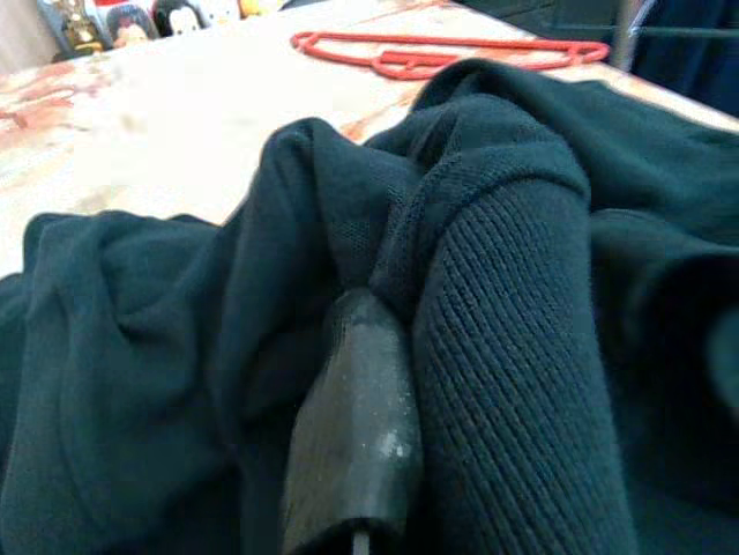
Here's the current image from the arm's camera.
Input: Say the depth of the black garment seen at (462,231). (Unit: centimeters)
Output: 6.0
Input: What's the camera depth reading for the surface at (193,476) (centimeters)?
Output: 9.4
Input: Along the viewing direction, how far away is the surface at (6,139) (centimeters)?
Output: 40.4
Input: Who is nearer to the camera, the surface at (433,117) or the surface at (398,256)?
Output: surface at (398,256)
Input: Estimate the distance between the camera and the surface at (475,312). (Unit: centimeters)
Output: 5.5
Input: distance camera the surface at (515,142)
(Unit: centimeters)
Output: 8.0
